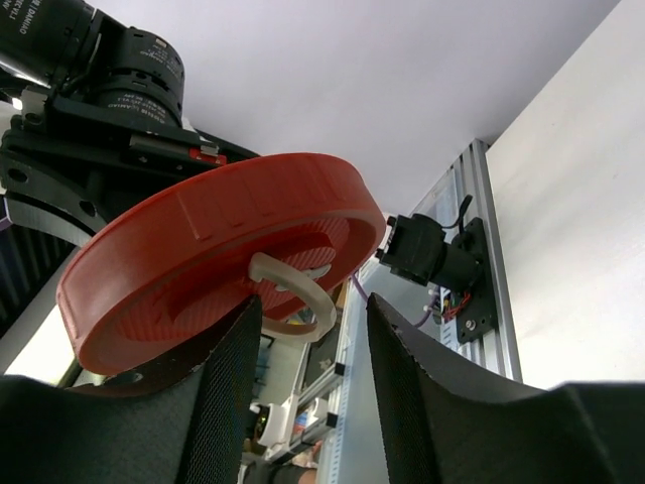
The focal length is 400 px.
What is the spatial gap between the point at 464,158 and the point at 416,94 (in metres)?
0.153

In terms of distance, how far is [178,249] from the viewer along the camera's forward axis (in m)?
0.094

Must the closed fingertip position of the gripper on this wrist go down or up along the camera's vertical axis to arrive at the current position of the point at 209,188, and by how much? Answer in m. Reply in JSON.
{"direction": "up", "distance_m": 0.035}

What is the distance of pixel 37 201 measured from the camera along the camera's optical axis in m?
0.195

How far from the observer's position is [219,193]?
100 millimetres

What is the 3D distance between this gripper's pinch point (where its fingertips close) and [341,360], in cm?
86.1

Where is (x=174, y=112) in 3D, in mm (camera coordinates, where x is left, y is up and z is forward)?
(91, 82, 243)

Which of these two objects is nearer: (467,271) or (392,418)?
(392,418)

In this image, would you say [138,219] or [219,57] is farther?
[219,57]

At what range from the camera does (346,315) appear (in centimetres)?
108.3

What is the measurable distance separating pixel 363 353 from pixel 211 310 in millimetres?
764

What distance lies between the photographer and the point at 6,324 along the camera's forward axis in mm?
3125

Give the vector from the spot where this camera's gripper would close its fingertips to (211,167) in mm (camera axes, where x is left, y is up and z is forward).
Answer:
(55, 61, 60)

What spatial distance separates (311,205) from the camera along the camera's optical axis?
4.24 inches

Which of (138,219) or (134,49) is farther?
(134,49)

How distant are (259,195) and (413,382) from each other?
0.058 metres

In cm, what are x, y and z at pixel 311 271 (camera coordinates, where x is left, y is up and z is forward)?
(0.4, -1.0, 15.3)

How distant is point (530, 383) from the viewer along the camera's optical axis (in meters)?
0.405

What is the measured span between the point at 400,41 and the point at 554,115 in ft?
0.885

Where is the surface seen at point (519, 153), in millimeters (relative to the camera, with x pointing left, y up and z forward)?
(-294, 137, 585)

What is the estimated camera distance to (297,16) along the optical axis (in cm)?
64.2

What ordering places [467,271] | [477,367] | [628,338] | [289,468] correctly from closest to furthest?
1. [477,367]
2. [628,338]
3. [467,271]
4. [289,468]

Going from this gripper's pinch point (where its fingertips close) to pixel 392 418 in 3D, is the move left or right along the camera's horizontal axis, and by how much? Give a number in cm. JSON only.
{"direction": "right", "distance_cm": 2.2}

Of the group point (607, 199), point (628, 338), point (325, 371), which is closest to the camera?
point (628, 338)

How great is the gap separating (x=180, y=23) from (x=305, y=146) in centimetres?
31.6

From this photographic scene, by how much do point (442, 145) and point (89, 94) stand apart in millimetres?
669

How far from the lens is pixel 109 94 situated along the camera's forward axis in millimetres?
223
